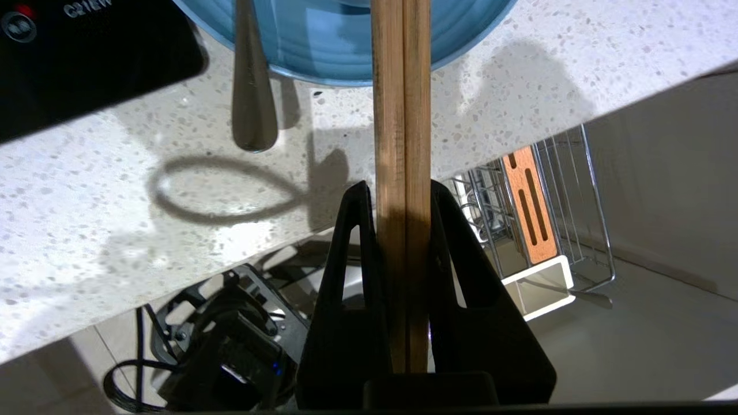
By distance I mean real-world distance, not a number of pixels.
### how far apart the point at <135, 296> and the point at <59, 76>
Best guess: 12cm.

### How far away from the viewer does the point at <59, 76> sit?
It's about 19cm away.

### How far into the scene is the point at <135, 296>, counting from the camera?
It's roughly 21cm from the lens.

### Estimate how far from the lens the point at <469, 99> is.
About 22cm from the camera.

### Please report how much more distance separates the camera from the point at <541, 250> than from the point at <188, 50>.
35cm behind.

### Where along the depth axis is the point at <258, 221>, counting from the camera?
I'd estimate 21cm.

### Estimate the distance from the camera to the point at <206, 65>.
20cm, roughly.

